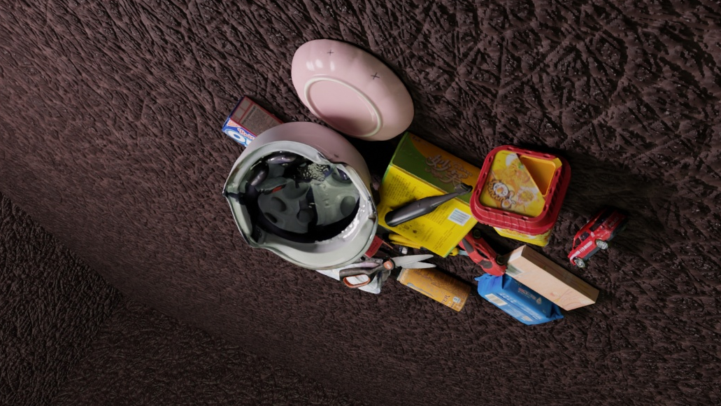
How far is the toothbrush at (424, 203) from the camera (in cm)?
93.4
